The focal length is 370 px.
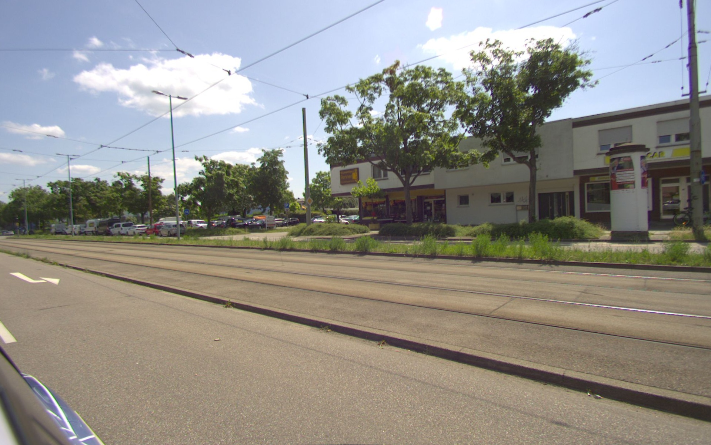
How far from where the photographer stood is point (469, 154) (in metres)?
25.3

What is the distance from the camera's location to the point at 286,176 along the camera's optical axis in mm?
44752

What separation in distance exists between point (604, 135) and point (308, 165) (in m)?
21.2

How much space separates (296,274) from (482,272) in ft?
14.9

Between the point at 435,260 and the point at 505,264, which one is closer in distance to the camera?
the point at 505,264

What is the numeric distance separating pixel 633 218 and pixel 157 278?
63.1 ft

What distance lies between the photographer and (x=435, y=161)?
23.5 m

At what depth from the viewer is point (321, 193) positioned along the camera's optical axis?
62961 mm

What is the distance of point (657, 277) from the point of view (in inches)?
274

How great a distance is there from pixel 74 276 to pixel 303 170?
20.9 metres

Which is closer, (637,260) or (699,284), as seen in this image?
(699,284)

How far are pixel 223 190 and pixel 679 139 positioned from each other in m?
40.3

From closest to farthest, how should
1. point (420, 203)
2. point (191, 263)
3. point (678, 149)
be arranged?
point (191, 263) < point (678, 149) < point (420, 203)

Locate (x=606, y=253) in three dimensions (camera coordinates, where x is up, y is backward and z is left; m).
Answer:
(-0.79, -9.24, -6.41)

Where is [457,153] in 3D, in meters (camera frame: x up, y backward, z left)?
(4.71, -26.40, -7.67)

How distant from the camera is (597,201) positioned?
2905cm

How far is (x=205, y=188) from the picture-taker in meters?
42.8

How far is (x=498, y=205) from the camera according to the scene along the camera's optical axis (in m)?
29.2

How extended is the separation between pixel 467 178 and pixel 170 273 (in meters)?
23.5

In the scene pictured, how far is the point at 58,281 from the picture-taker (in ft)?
34.7

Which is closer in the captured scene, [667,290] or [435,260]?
[667,290]

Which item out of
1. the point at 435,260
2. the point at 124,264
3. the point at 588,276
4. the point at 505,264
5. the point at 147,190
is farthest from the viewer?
the point at 147,190

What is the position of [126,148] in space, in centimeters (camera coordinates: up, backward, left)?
(385, -2024, 1225)
